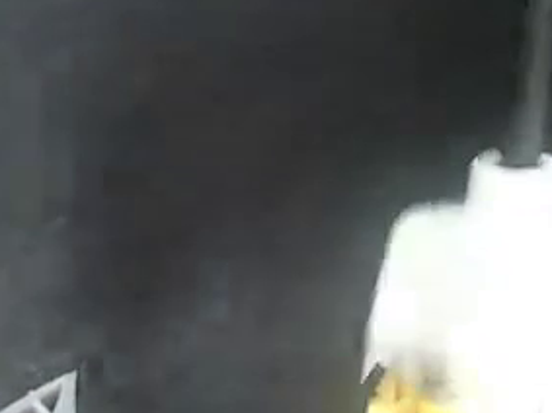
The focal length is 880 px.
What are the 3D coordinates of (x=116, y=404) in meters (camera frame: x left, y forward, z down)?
(0.025, 0.135, 0.031)

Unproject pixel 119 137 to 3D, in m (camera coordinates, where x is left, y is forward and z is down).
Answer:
(0.020, 0.116, -0.009)

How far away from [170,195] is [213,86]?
16 mm

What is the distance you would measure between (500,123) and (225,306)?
45mm

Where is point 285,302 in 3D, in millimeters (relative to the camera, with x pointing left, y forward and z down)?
(-1, 132, 14)

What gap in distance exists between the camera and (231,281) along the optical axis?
0.421ft

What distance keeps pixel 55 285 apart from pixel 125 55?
3.5cm

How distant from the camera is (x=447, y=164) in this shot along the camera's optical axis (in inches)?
4.95

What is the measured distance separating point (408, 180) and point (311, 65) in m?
0.02

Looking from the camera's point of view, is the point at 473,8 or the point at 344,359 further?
the point at 344,359

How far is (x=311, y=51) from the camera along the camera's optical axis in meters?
0.12

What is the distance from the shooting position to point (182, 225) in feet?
0.40

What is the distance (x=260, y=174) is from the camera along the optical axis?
0.399 feet

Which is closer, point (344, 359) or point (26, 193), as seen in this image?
point (26, 193)

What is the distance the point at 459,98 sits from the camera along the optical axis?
121 millimetres

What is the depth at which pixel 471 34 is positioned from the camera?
0.12 meters

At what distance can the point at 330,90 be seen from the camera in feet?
0.39

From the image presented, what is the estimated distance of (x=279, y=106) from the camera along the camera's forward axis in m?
0.12

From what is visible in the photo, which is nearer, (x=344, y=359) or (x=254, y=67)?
(x=254, y=67)
